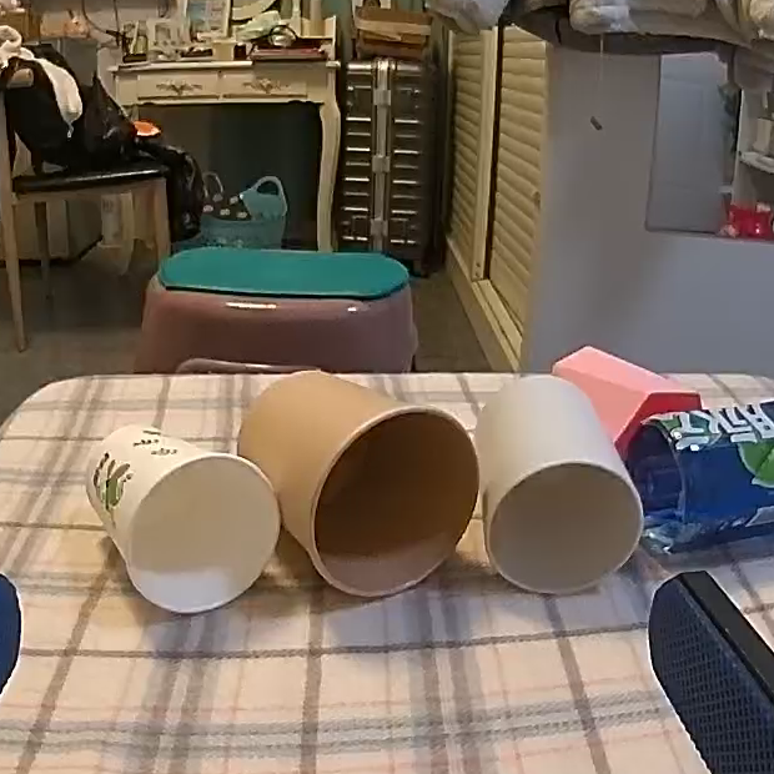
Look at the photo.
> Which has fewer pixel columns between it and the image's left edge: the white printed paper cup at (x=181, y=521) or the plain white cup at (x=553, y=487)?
the white printed paper cup
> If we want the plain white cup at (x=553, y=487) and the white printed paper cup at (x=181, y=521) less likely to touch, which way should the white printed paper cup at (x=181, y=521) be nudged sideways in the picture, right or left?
left
